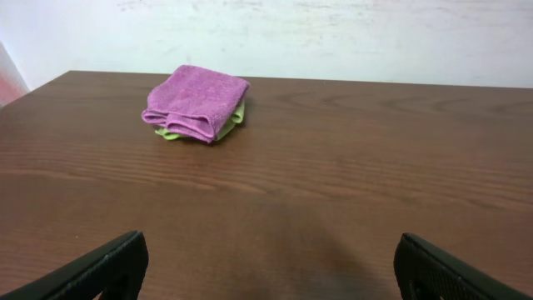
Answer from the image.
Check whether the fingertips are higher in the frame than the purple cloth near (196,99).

No

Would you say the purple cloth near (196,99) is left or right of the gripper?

Left

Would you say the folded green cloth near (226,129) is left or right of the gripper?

Left

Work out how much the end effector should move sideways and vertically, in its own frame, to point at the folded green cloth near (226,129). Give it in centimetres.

Left 6.4 centimetres, down 8.1 centimetres

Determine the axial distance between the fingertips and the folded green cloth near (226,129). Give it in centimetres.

31.1 centimetres

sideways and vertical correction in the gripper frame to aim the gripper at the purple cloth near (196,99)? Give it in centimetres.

Left 10.8 centimetres, down 3.7 centimetres

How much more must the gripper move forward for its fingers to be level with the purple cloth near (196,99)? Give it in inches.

12.6 inches

